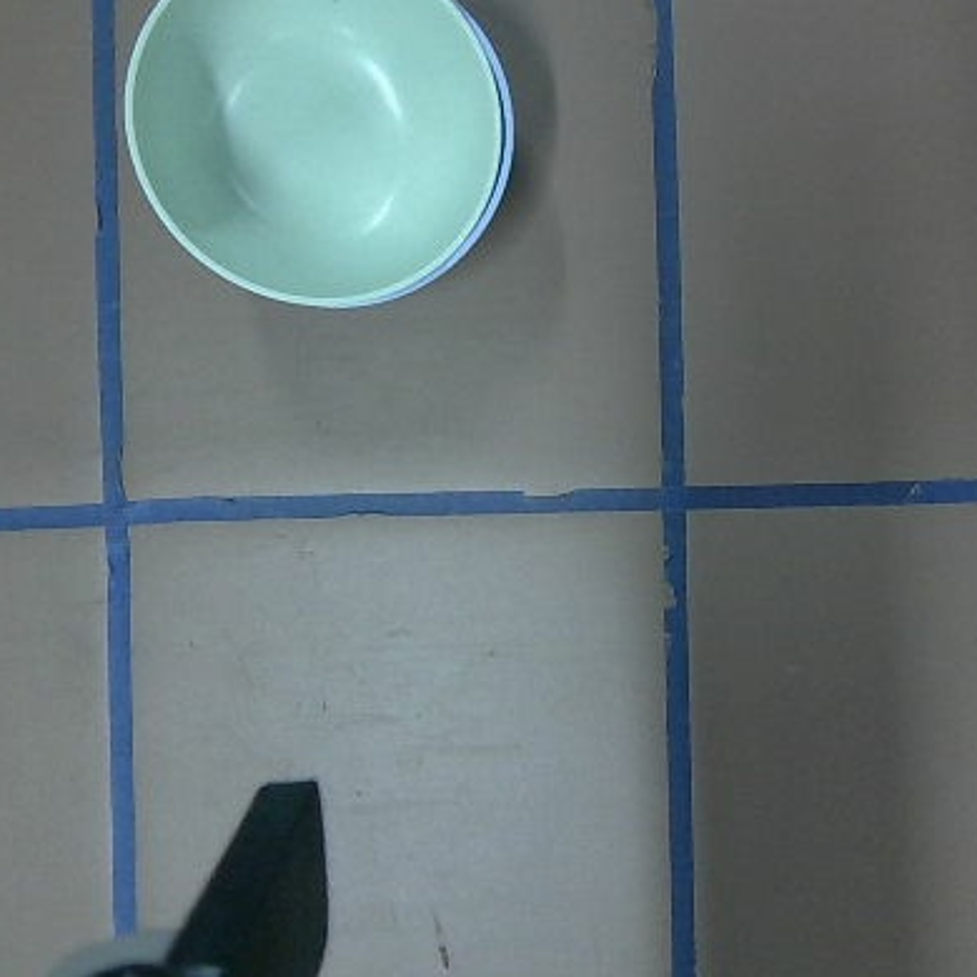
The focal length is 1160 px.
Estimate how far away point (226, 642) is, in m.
0.501
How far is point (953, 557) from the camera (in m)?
0.493
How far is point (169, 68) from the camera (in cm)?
44.9
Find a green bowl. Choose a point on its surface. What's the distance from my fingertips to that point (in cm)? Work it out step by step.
Where the fingertips would meet: pixel (670, 802), depth ~ 16.0 cm
Green bowl: pixel (314, 106), depth ~ 49.3 cm
Ahead = object depth - fingertip depth = 49.3 - 16.0 = 33.3 cm
Right of the fingertips ~ -12.5 cm
Down from the fingertips ~ -17.6 cm
Straight-line distance = sqrt(ahead**2 + right**2 + down**2) = sqrt(33.3**2 + (-12.5)**2 + (-17.6)**2) = 39.7 cm
